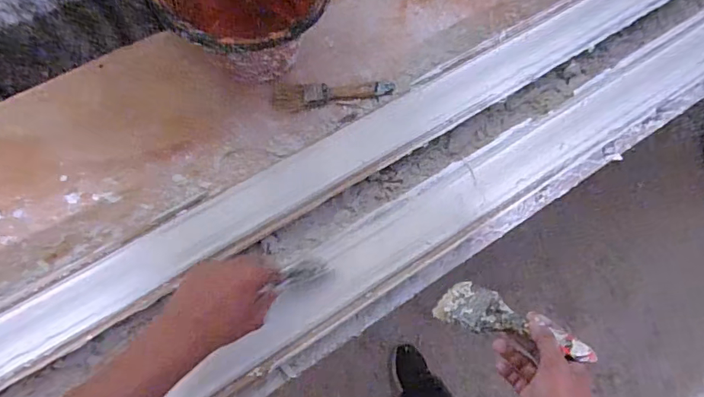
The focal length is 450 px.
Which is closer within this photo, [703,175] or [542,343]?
[542,343]

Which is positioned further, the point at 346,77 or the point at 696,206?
the point at 696,206

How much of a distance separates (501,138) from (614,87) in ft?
0.717

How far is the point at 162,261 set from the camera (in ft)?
1.905

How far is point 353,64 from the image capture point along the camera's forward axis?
0.783 meters

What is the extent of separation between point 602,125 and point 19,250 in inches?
34.70

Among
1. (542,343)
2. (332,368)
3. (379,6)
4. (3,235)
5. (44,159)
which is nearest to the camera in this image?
(542,343)

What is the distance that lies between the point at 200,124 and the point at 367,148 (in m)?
0.276

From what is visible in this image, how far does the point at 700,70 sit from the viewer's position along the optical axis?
0.797 m

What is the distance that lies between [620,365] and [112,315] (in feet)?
4.951

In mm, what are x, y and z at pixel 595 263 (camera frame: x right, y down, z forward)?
(802, 213, 1512)

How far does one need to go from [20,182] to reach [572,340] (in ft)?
2.609

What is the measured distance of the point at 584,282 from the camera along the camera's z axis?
1506mm

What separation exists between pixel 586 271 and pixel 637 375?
34.3cm

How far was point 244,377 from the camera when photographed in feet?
1.810

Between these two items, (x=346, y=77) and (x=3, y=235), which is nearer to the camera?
(x=3, y=235)

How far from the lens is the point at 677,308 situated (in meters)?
1.462

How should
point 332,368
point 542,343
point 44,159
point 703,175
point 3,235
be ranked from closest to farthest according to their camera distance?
1. point 542,343
2. point 3,235
3. point 44,159
4. point 332,368
5. point 703,175

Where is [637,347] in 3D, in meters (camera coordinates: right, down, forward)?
(0.901, 0.470, 1.456)

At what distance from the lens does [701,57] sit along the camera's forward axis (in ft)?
2.592

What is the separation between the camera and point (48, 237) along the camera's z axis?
0.626 metres

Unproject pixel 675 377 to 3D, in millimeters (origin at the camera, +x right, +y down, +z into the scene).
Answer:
(997, 551, 1424)

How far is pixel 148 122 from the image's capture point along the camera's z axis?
2.358ft
